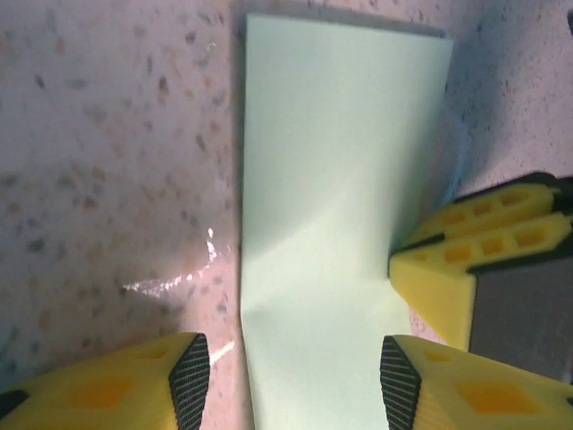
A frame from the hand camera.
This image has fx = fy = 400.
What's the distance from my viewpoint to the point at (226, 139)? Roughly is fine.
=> ~0.09m.
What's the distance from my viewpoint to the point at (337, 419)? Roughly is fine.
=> ~0.17m.
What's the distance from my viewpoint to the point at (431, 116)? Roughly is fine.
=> ~0.15m.
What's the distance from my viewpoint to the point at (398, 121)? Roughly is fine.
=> ~0.14m.
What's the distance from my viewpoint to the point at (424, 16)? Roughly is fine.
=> ~0.13m.
